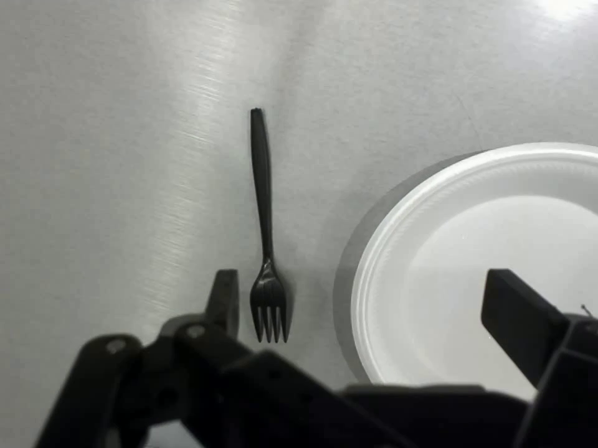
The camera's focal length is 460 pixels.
How far away does the spot at (400, 25) sit from the point where this was shot (mm)? No need to be exact. Number only.
293

From the camera's viewpoint, is the spot at (387, 244) closer in than the spot at (5, 256)?
yes

Looking at this photo, would you say the spot at (263, 206) is nearer to the camera than the spot at (76, 375)?
no

Say the depth of the spot at (341, 254). In mm, please. No need to be exact. Number only.
335

Report the depth value at the spot at (61, 297). In mm, please. No need to be exact. Number only.
364

